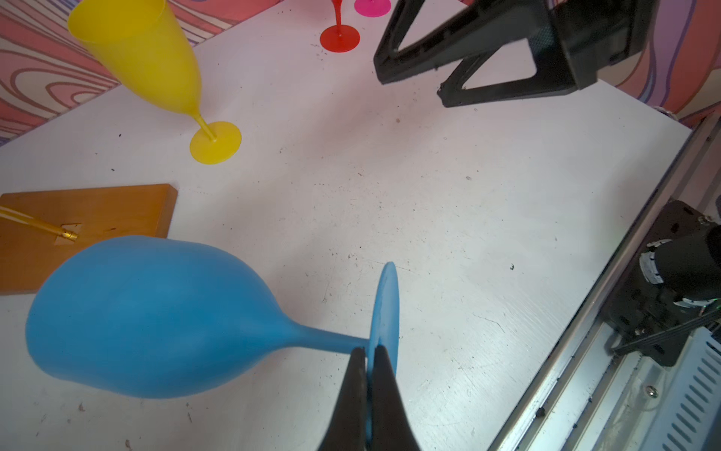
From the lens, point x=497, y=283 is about 296 mm away.
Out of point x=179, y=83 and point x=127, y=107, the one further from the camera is point x=127, y=107.
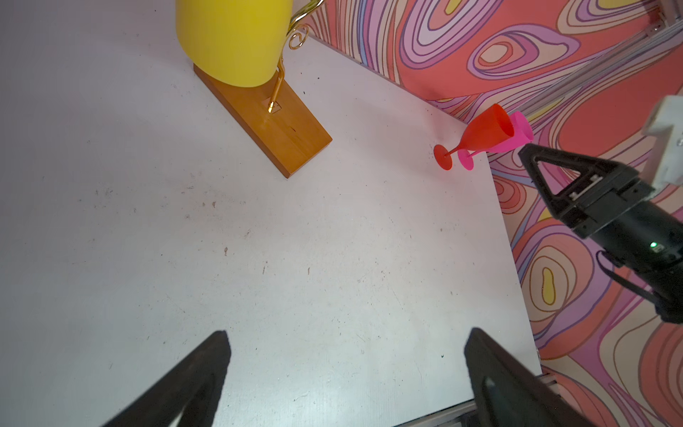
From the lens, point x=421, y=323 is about 461 mm away.
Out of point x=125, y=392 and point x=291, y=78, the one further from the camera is point x=291, y=78.
